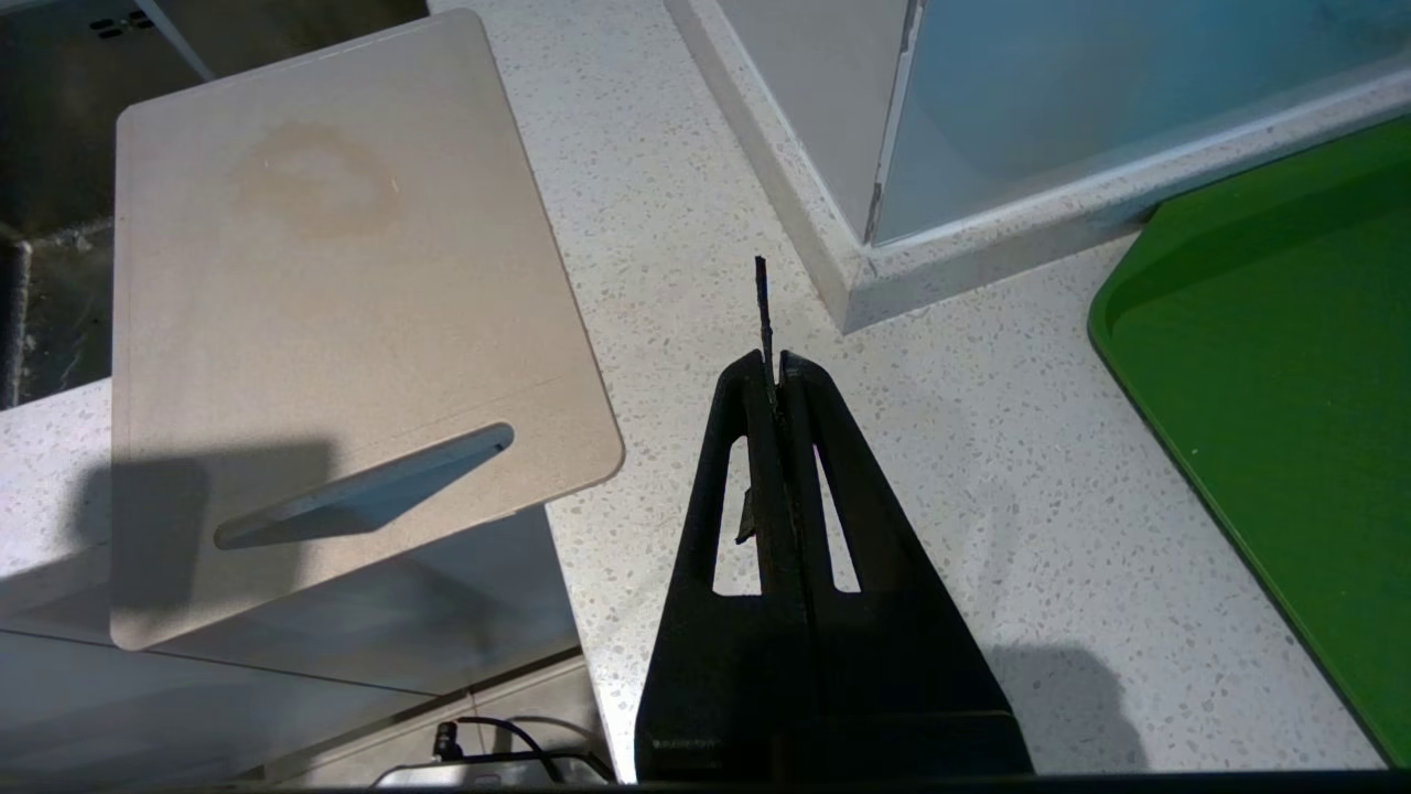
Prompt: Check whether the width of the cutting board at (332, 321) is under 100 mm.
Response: Nope.

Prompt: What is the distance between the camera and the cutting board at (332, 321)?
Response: 39.5 cm.

